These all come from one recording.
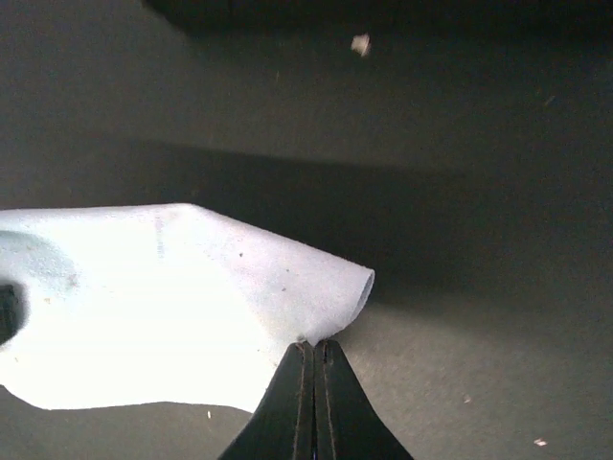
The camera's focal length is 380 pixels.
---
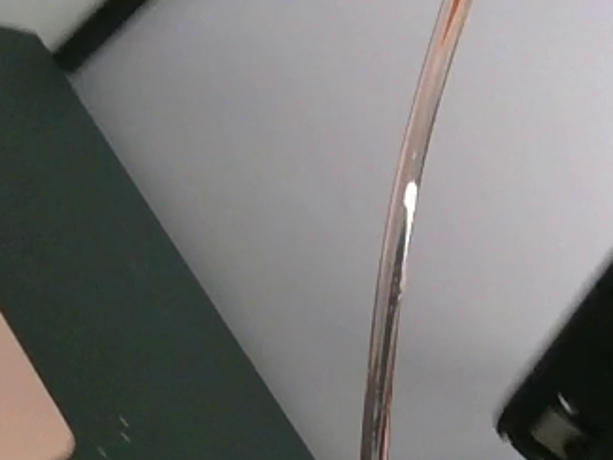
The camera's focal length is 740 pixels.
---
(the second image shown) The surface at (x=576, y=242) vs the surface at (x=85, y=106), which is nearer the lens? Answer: the surface at (x=576, y=242)
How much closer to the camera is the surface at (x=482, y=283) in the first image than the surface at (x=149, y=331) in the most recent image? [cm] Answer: 57.0 cm
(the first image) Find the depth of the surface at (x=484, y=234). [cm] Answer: roughly 13.5 cm
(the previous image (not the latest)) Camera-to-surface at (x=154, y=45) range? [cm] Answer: roughly 15.2 cm
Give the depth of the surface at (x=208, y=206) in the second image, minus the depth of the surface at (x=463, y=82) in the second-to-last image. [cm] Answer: 75.4 cm
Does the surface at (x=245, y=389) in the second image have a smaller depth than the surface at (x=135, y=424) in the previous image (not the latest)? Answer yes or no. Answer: no
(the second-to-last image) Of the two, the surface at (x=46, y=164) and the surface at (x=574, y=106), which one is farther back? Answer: the surface at (x=46, y=164)
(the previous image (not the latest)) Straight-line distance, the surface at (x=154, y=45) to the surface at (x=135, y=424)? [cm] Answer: roughly 16.7 cm
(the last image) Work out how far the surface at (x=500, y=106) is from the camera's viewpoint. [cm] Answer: roughly 75.0 cm
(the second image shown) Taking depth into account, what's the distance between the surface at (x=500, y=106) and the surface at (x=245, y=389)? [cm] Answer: roughly 39.1 cm
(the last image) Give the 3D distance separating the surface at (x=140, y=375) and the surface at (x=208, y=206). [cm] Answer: roughly 27.8 cm
